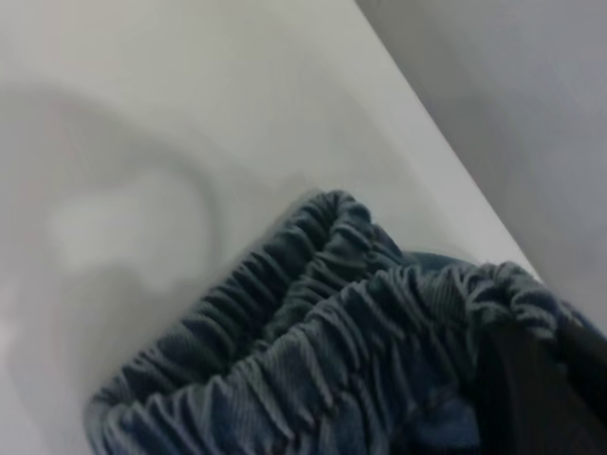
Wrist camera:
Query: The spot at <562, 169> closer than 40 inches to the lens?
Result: yes
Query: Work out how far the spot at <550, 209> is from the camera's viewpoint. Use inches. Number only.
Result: 15.3
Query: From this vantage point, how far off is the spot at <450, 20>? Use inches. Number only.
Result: 13.7
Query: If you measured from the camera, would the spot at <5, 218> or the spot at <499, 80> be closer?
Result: spot at <5, 218>
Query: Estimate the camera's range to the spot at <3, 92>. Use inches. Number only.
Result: 6.9
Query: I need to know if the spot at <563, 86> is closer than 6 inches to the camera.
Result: no
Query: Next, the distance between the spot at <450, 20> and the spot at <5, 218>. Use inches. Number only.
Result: 10.9
